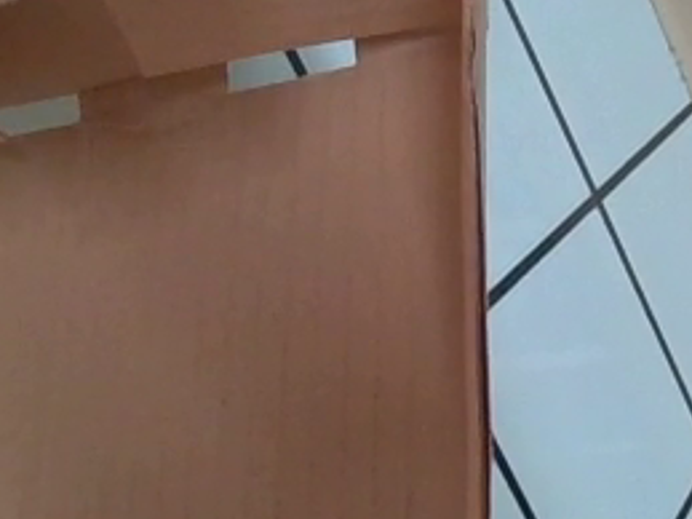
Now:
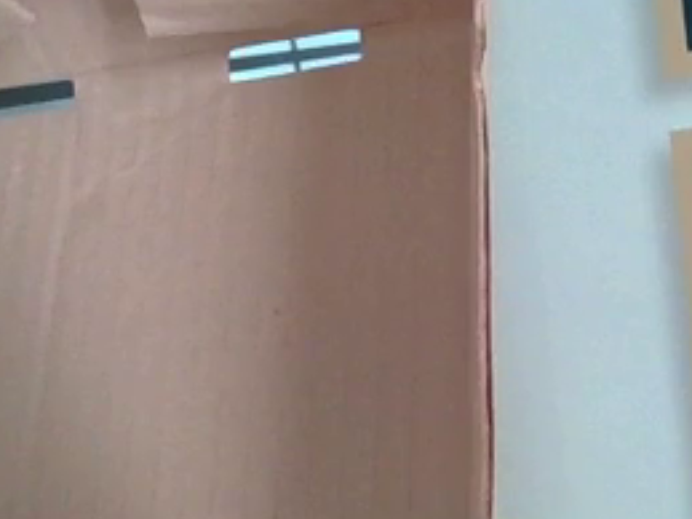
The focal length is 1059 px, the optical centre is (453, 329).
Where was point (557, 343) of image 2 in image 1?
out of view
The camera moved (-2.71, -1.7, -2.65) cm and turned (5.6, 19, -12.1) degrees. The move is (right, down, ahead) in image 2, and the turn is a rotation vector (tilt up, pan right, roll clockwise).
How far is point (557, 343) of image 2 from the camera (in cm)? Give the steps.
Match in image 1: out of view, so can't triangulate
Depth ≈ 48.5 cm
